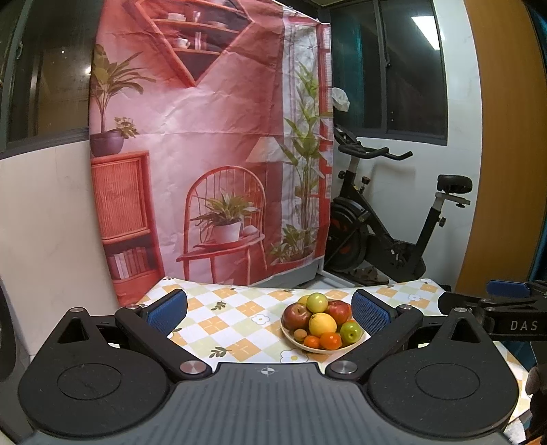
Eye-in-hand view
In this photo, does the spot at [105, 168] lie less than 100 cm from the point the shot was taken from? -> yes
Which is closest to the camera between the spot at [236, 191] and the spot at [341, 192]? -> Looks like the spot at [236, 191].
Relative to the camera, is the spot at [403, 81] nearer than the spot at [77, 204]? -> no
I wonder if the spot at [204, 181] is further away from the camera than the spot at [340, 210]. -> no
